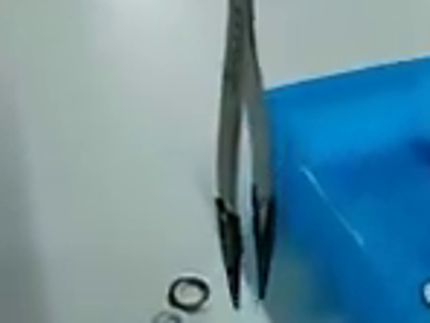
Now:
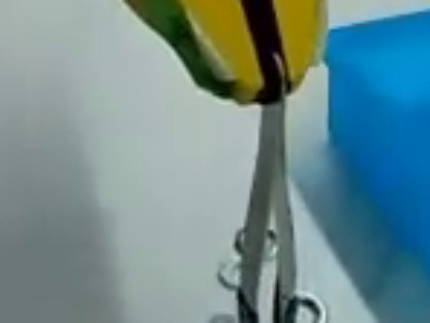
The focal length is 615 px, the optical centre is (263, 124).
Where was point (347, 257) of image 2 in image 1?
[273, 310]
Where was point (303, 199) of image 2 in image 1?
hidden
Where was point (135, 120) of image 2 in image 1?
[79, 172]
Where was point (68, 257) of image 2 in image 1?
[13, 306]
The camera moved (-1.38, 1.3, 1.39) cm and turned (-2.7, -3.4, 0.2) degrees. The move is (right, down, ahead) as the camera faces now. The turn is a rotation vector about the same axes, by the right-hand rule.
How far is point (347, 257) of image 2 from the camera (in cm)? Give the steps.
Match in image 1: (273, 310)
Lens distortion: too large to triangulate
Depth ≈ 23.7 cm
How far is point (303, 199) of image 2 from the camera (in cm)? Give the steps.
Match in image 1: hidden, so can't triangulate
Depth ≈ 26.3 cm
